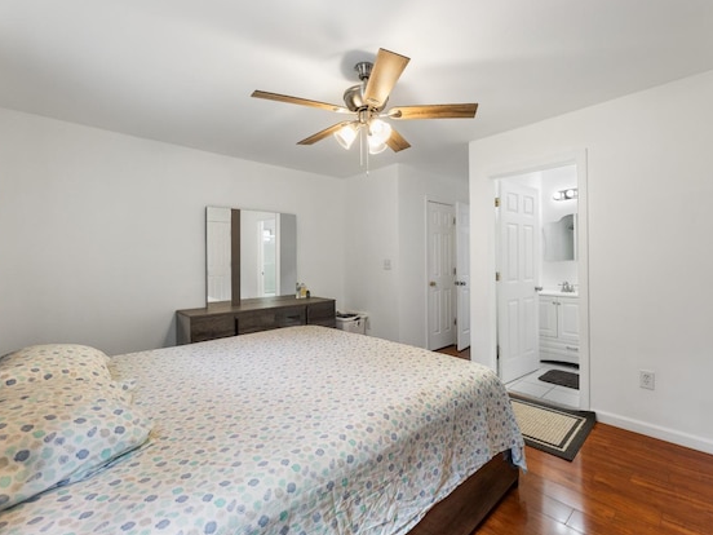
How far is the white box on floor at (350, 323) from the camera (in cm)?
406.2
